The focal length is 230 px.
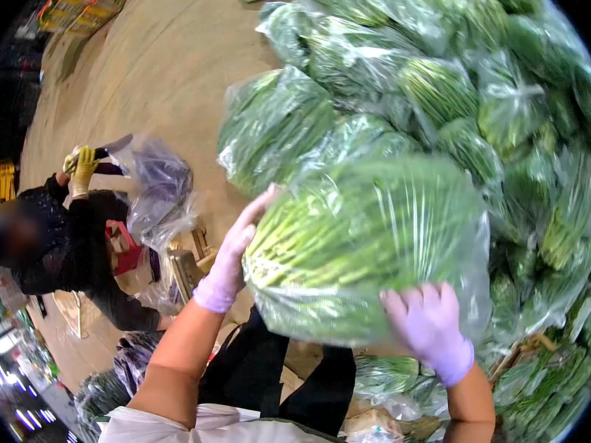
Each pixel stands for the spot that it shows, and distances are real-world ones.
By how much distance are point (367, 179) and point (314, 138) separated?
0.411 metres

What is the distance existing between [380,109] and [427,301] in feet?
2.115

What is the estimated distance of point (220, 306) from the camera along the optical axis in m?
0.282

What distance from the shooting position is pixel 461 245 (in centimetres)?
25.8

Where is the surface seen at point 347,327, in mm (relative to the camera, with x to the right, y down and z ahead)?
(50, 101, 196)

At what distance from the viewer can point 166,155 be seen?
84.5 centimetres

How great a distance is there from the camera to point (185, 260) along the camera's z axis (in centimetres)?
61.1

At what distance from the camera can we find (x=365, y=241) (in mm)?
247

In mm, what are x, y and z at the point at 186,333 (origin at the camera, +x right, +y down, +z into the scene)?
(-147, 151, 254)

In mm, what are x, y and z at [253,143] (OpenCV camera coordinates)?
(-120, -223, 616)

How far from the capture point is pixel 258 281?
0.228 meters

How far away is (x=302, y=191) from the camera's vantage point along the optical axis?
0.222 metres

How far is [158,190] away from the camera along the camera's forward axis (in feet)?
2.521

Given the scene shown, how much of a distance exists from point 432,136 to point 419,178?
348 millimetres

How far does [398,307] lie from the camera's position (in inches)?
7.86

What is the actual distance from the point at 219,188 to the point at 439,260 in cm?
91.3
